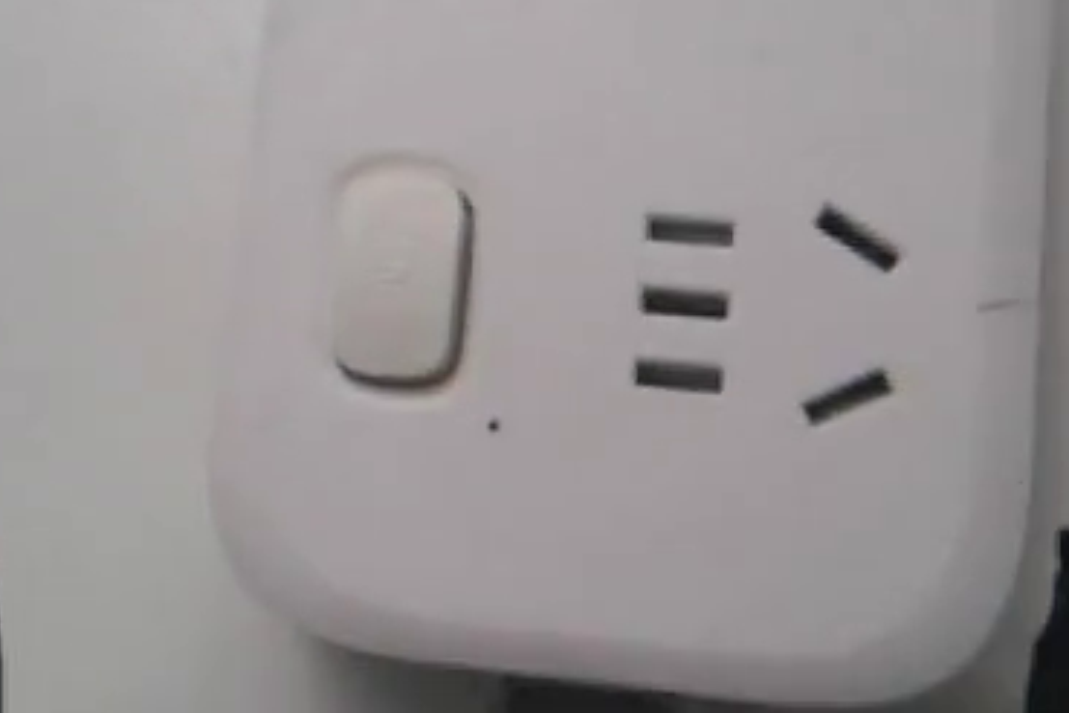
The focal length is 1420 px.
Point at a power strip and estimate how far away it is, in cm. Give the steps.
Pixel: (632, 369)
Opposite edges: (251, 169), (1042, 205)
Size in pixels = √((1042 − 251)² + (205 − 169)²) = 792 px
Actual size ≈ 7.0 cm
Distance = focal length × actual size / size in pixels = 1420 × 7.0 / 792 = 12.6 cm
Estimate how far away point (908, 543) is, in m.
0.12
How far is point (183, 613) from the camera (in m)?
0.15
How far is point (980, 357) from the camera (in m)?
0.12
